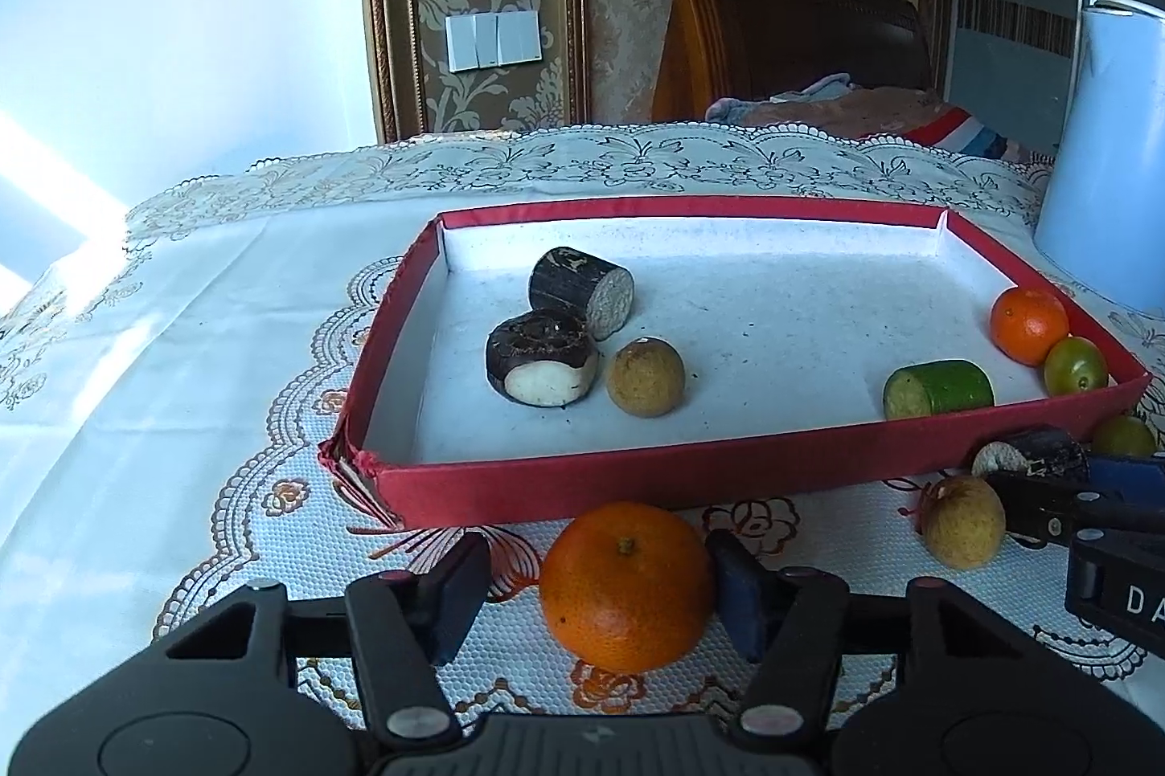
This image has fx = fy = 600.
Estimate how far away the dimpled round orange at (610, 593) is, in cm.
13.4
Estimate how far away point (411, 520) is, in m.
0.167
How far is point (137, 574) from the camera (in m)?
0.155
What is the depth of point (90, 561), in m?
0.156
